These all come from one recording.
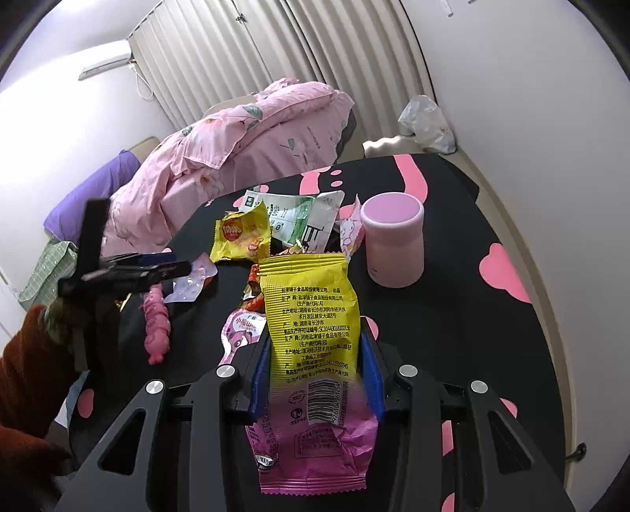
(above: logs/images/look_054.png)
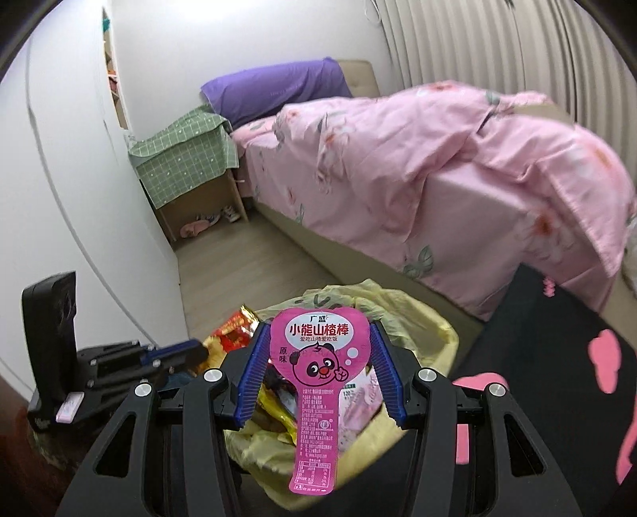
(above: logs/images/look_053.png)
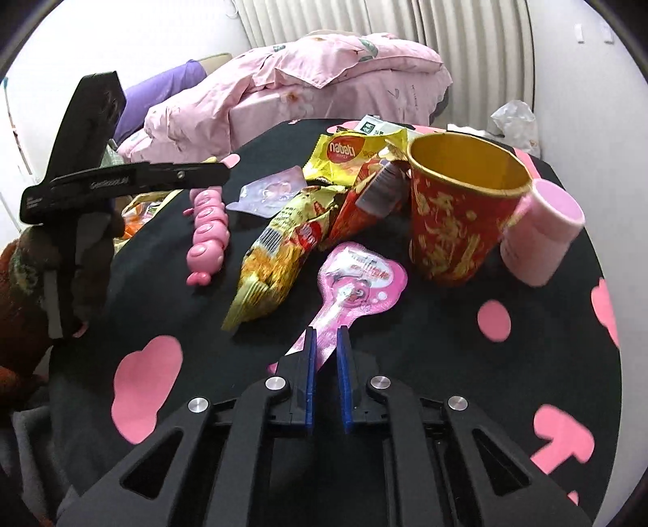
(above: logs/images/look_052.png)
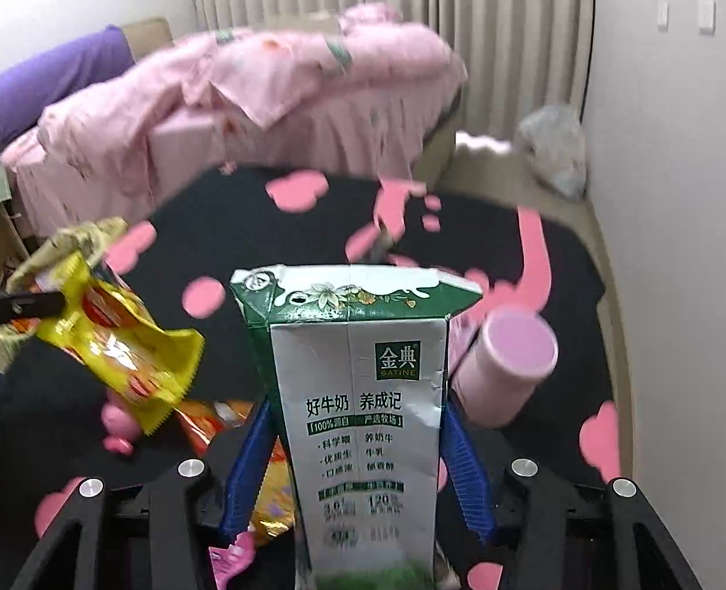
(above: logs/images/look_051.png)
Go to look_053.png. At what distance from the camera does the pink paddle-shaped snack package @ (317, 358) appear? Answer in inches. roughly 4.4 in
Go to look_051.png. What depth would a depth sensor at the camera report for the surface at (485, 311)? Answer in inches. roughly 11.6 in
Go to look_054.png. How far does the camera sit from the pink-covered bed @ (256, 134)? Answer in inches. roughly 20.3 in
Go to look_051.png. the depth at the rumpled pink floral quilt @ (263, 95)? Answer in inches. roughly 16.5 in
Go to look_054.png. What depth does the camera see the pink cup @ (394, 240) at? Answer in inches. roughly 6.7 in
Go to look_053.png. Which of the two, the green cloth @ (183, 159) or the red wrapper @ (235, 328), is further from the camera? the green cloth
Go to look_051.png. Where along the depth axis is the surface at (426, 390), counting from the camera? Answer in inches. roughly 4.0 in
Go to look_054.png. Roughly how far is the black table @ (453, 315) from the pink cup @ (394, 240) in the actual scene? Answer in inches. roughly 3.0 in
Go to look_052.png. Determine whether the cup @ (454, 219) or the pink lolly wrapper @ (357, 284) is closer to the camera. the cup
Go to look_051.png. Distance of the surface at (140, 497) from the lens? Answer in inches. roughly 2.5 in
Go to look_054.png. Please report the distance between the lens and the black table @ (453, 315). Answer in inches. roughly 6.5 in
